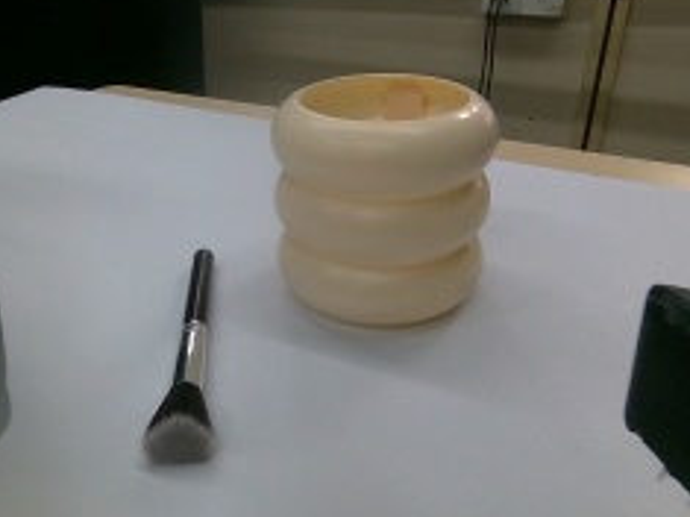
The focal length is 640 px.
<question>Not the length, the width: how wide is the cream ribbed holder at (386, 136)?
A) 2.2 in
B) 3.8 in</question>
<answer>B)</answer>
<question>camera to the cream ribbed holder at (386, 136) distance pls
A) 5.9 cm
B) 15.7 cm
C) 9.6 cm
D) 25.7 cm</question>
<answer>D)</answer>
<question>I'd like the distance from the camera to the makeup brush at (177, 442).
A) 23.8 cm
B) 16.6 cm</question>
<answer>A)</answer>
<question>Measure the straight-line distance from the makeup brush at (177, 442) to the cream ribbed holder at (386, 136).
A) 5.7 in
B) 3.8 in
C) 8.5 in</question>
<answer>A)</answer>
